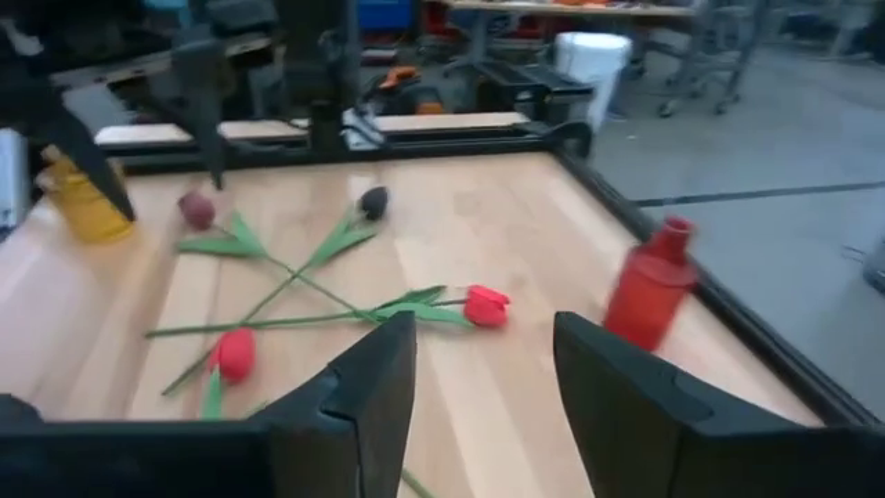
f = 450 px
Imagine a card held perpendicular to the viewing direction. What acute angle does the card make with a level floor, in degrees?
53 degrees

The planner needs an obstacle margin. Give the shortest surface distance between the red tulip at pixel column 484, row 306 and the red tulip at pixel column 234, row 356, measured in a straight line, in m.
0.183m

